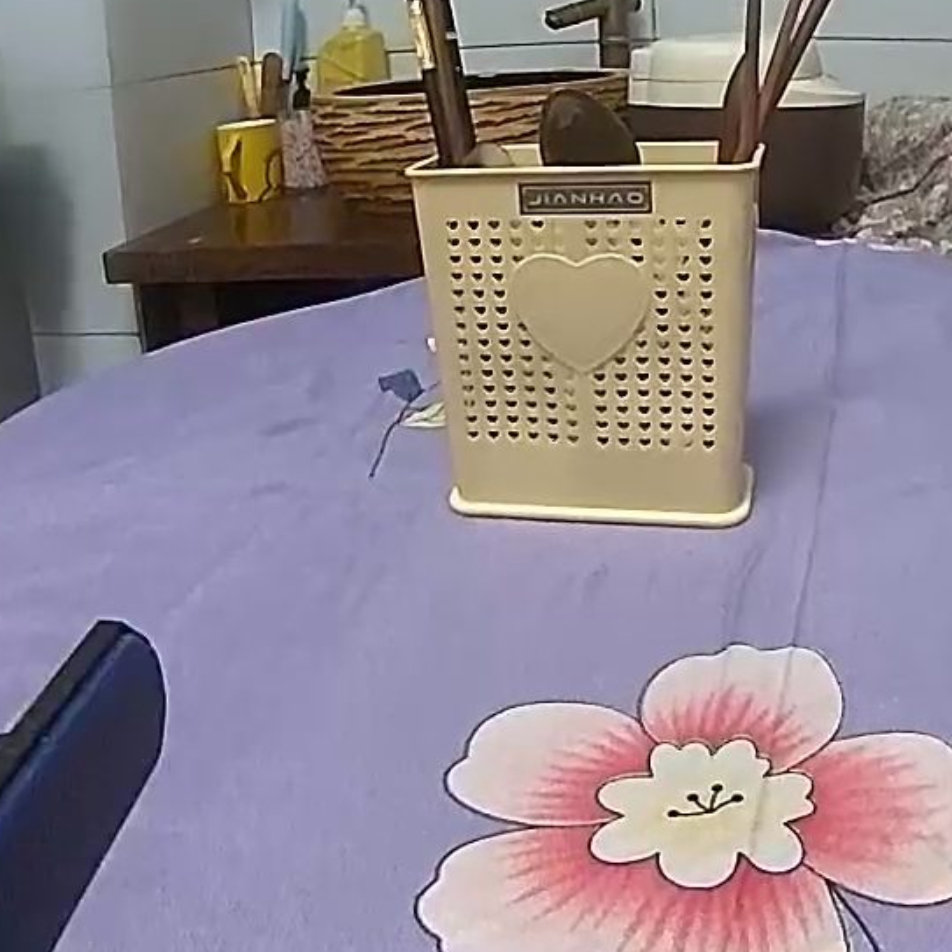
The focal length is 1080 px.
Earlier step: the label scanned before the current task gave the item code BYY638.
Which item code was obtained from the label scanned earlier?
BYY638

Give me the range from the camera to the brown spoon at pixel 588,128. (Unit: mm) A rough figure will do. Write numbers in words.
four hundred eighteen millimetres

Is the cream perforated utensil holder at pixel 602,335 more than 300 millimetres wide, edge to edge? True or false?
false

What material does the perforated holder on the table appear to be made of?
Apparently plastic

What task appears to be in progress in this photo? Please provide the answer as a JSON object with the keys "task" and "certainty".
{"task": "handling utensils at the cream holder on the table", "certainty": "low"}

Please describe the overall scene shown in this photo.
A cream holder with heart-shaped perforations stands on a table covered with a purple cloth bearing a large pink and white flower, and several utensils protrude from the holder. Behind it are a dark wooden counter with a textured brown basin, a tap, a yellow cup and a yellow bottle, set against a pale tiled wall. Part of a dark blue object is visible at the left edge.

